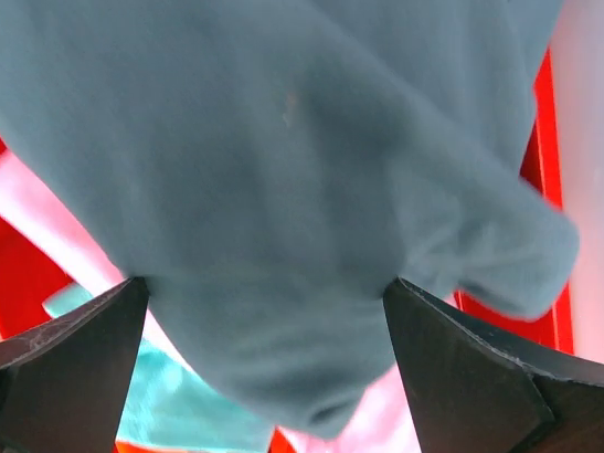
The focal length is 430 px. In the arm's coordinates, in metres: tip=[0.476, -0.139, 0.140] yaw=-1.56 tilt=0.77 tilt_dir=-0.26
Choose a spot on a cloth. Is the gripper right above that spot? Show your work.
Cloth: pixel (276, 140)
Going straight down, the gripper lands at: (262, 290)
Gap right in the image ~ 0.004 m
Gap up in the image ~ 0.050 m
Image right, in the arm's axes = (cos(yaw), sin(yaw)) = (cos(-1.56), sin(-1.56)) = (0.011, -1.000)
Image up, in the arm's axes = (-sin(yaw), cos(yaw)) = (1.000, 0.011)
Move = gap right * image right + gap up * image up = 0.004 * (0.011, -1.000) + 0.050 * (1.000, 0.011) = (0.050, -0.003) m
Target = tip + move = (0.476, -0.139) + (0.050, -0.003) = (0.526, -0.142) m
Length of the move = sqrt(0.050**2 + (-0.003)**2) = 0.050 m
Lined up (within 0.02 m)? 0.050 >= 0.02, so no
